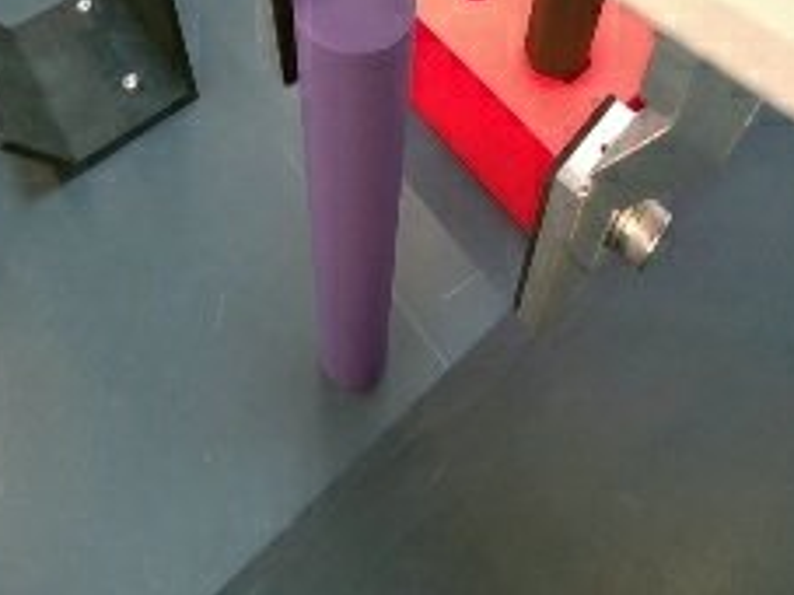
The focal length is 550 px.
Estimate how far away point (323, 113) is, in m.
0.15
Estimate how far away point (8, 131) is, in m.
0.28
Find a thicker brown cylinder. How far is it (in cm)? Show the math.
Position in the image: (564, 15)
Opposite edges: (533, 14), (594, 27)
Size in the image = sqrt((594 - 533)**2 + (27 - 14)**2) = 62 px
Physical size ~ 3.0 cm
Distance from the camera = focal length * physical size / size in the image = 550 * 3.0 / 62 = 26.6 cm
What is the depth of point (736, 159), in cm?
25.9
